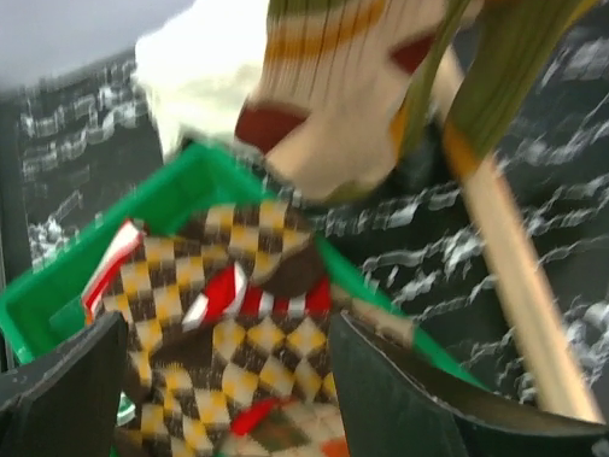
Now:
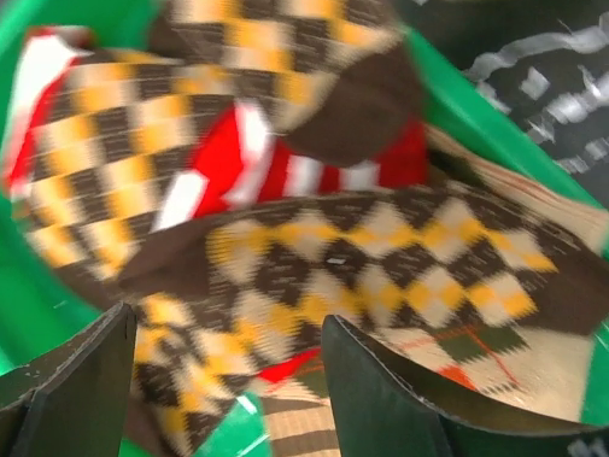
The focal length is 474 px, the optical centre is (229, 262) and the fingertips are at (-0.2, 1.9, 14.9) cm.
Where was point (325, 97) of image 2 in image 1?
[278, 265]
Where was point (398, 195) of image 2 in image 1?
[316, 317]
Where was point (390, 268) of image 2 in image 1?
[313, 361]
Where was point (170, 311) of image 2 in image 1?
[180, 380]
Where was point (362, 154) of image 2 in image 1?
[296, 294]
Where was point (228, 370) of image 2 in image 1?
[211, 419]
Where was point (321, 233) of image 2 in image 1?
[274, 334]
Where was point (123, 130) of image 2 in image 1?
[165, 272]
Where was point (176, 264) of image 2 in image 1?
[190, 343]
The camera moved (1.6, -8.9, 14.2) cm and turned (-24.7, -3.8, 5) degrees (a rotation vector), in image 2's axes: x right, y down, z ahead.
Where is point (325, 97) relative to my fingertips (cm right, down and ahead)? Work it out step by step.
In image 1: (278, 265)
Lens distortion: small
Without the rotation = (278, 265) rotated by (24.7, 3.8, -5) degrees = (307, 40)
Disparity in y = 40 - 97 = -57 px
Pixels from centre = 40 - 262 = -222 px
Depth = (focal length · move down - pixels from centre · move ahead) / disparity = (474 · (-8.9) - (-222) · 14.2) / (-57) = (-4218.6 - (-3152.4)) / (-57) = -1066.2 / (-57) = 18.7 cm
Right of the camera = (x - centre x) · depth / focal length = (325 - 229) · 18.7 / 474 = 3.8 cm
Down from the camera = (y - centre y) · depth / focal length = (97 - 262) · 18.7 / 474 = -6.5 cm
From the fingertips = (right, down, depth) - fingertips = (3.8, -6.5, 18.7) - (-0.2, 1.9, 14.9) = (4.0, -8.4, 3.8) cm
Between the fingers? no
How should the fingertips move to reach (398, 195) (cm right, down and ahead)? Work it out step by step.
In image 1: (316, 317)
Lens distortion: small
Without the rotation = (316, 317) rotated by (24.7, 3.8, -5) degrees = (350, 97)
Disparity in y = 97 - 195 = -98 px
Pixels from centre = 97 - 262 = -165 px
Depth = (focal length · move down - pixels from centre · move ahead) / disparity = (474 · (-8.9) - (-165) · 14.2) / (-98) = (-4218.6 - (-2343)) / (-98) = -1875.6 / (-98) = 19.1 cm
Right of the camera = (x - centre x) · depth / focal length = (398 - 229) · 19.1 / 474 = 6.8 cm
Down from the camera = (y - centre y) · depth / focal length = (195 - 262) · 19.1 / 474 = -2.7 cm
From the fingertips = (right, down, depth) - fingertips = (6.8, -2.7, 19.1) - (-0.2, 1.9, 14.9) = (7.0, -4.6, 4.2) cm
Between the fingers? no
